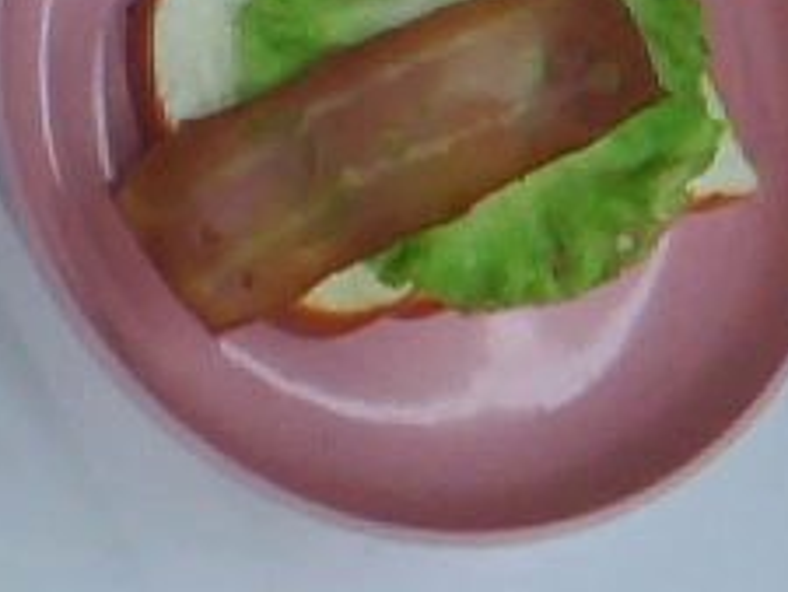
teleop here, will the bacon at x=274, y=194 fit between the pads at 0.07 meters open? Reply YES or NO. YES
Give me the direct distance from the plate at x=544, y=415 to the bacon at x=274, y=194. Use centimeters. Best guess: 9.1 centimeters.
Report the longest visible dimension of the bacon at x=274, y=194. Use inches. Looks like 4.8 inches.
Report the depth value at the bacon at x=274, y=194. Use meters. Its depth is about 0.365 meters.
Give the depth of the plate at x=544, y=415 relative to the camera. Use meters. The depth is 0.404 meters.
